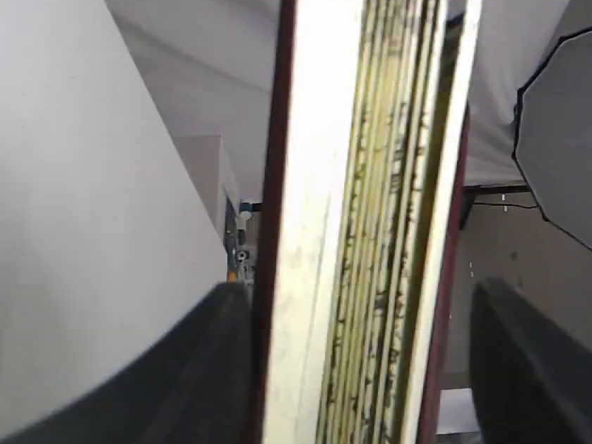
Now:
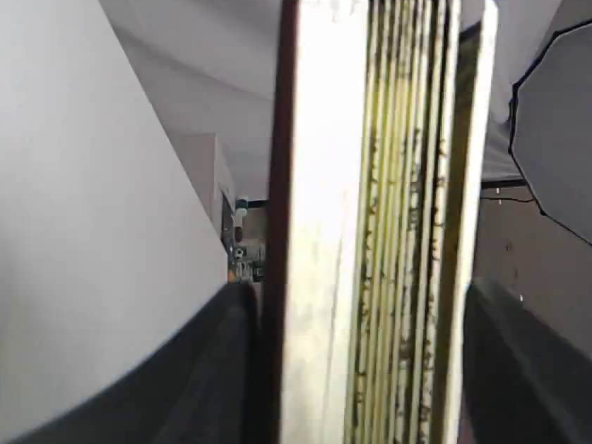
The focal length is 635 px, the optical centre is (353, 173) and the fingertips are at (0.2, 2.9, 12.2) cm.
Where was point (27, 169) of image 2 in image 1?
[31, 162]
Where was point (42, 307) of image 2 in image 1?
[43, 300]
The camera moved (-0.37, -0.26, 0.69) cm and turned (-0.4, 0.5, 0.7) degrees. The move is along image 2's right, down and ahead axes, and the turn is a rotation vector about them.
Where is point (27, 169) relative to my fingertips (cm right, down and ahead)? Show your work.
In image 1: (31, 162)
Lens distortion: small
Without the rotation = (31, 162) rotated by (0.4, -0.5, -0.7) degrees = (24, 161)
Shift in y = 161 - 169 = -8 px, too small to triangulate
Depth ≈ 28.2 cm
Right of the camera = (x - centre x) × depth / focal length = (27 - 353) × 28.2 / 635 = -14.5 cm
Down from the camera = (y - centre y) × depth / focal length = (169 - 173) × 28.2 / 635 = -0.2 cm
Offset = (right, down, depth) - fingertips = (-14.5, -0.2, 28.2) - (0.2, 2.9, 12.2) = (-14.7, -3.1, 16.0) cm
Between the fingers? no
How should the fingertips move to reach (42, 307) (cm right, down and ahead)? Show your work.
In image 1: (43, 300)
Lens distortion: small
Without the rotation = (43, 300) rotated by (0.4, -0.5, -0.7) degrees = (38, 300)
Shift in y = 300 - 307 = -7 px, too small to triangulate
Depth ≈ 29.0 cm
Right of the camera = (x - centre x) × depth / focal length = (42 - 353) × 29.0 / 635 = -14.2 cm
Down from the camera = (y - centre y) × depth / focal length = (307 - 173) × 29.0 / 635 = 6.1 cm
Offset = (right, down, depth) - fingertips = (-14.2, 6.1, 29.0) - (0.2, 2.9, 12.2) = (-14.4, 3.2, 16.8) cm
Between the fingers? no
